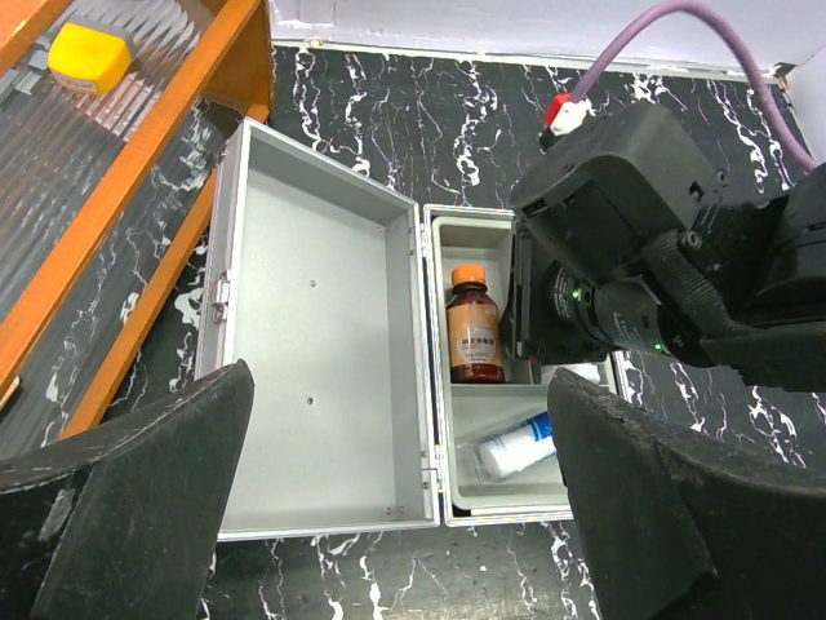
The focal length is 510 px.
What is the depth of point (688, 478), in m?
0.075
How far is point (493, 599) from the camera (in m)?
0.432
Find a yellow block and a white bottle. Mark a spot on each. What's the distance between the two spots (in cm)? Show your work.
Yellow block: pixel (90, 58), depth: about 35.2 cm
White bottle: pixel (506, 455), depth: about 36.6 cm
Offset in the image plane: about 40.8 cm
Depth offset = 36.6 - 35.2 = 1.4 cm
Straight-line distance = sqrt(offset in the image plane^2 + depth offset^2) = sqrt(40.8^2 + 1.4^2) = 40.8 cm
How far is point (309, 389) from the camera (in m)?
0.341
